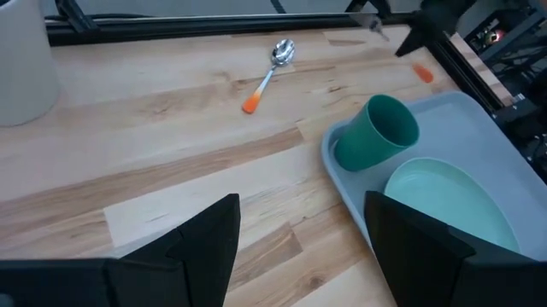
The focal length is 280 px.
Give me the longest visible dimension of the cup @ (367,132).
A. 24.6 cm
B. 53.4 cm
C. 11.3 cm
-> C
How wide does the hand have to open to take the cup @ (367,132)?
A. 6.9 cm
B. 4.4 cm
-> A
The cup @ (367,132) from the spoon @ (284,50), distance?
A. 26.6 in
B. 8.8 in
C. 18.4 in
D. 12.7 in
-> B
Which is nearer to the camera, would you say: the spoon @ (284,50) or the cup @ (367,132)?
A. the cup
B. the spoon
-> A
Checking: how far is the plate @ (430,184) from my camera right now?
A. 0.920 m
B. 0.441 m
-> B
